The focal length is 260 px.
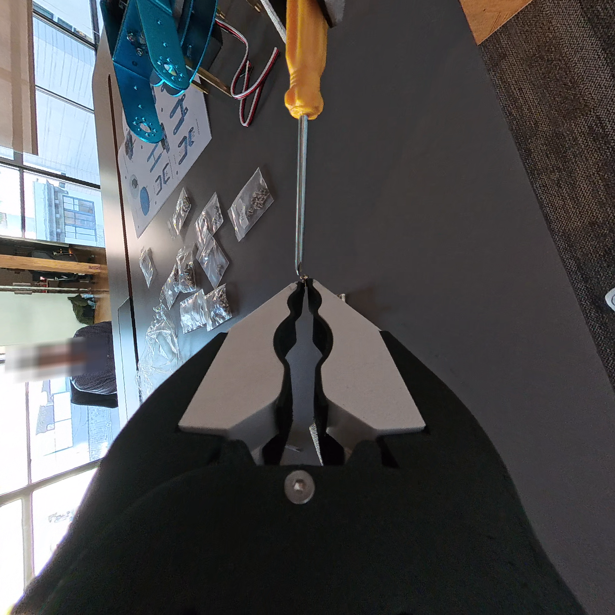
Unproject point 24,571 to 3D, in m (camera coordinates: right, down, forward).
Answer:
(-2.403, 2.238, 2.189)

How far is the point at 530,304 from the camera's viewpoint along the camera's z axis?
0.116 metres

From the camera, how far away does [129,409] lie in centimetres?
52.8

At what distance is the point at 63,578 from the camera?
0.043m

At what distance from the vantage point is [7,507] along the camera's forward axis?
220.3 centimetres

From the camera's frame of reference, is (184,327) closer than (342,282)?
No

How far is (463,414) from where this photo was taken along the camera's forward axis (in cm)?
6.7

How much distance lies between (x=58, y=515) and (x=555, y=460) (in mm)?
3824

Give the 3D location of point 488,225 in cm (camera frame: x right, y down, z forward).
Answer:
(8.8, -4.0, 12.6)

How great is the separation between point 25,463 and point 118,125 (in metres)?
3.353

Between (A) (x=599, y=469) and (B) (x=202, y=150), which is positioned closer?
(A) (x=599, y=469)

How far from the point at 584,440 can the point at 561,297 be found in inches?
2.32

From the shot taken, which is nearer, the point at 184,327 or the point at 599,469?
the point at 599,469

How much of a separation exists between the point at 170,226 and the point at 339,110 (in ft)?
0.965

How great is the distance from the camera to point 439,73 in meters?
0.139

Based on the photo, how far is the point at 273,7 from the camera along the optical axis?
0.354 ft

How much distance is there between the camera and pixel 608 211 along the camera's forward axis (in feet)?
2.659
